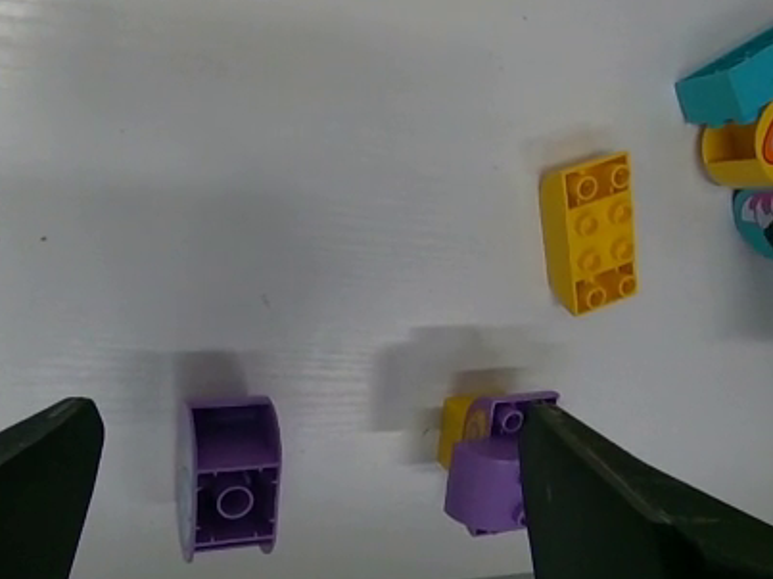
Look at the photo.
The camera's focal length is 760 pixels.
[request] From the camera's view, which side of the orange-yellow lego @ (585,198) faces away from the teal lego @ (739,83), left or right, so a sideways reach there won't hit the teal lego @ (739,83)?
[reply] Left
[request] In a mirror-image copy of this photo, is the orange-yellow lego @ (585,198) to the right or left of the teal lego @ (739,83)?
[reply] Right
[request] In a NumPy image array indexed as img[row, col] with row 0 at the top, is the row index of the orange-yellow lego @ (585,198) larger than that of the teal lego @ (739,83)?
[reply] Yes
